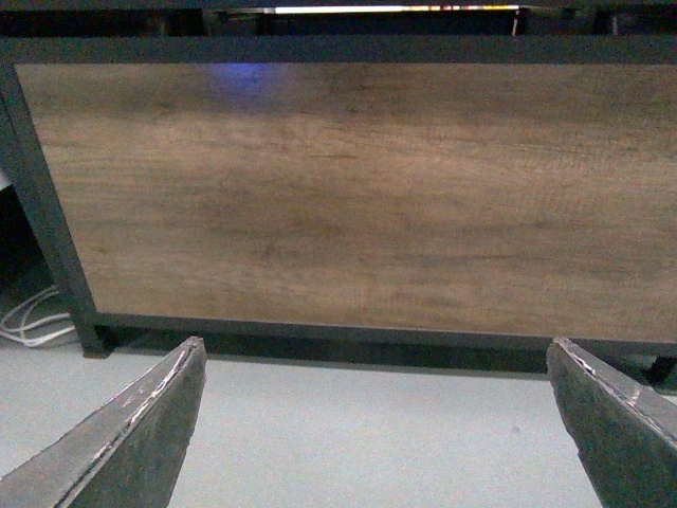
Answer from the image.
Depth order question: does the wood panel at (349, 191) come after the spot at (86, 447) going away from the camera? Reply YES or NO. -> YES
How far is the spot at (518, 146) from me, looking through this camera? -> 51.3 centimeters
Tell me if the spot at (595, 252) is nearer to the camera than 80 centimeters. Reply YES or NO. -> YES
Any idea how far the spot at (595, 252) is from the spot at (86, 447)? -> 65.4 centimeters
Distance to the spot at (398, 282) exceeds distance to the spot at (464, 115) by how much? -> 13.9 centimeters
What's the distance to the spot at (619, 102) from the camera position? -> 47.9 centimeters
Tell me how far into the scene the spot at (106, 153) sits, measured from the camera. -> 55.7 centimeters
